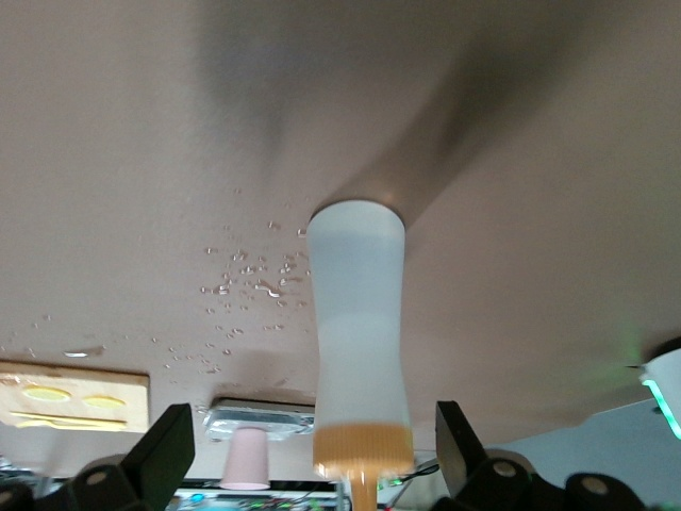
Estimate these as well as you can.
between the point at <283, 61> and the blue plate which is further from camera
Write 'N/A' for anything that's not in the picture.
N/A
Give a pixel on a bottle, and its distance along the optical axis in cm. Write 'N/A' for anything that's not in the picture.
<360, 318>, 24.1 cm
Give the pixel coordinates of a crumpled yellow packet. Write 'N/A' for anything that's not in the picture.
N/A
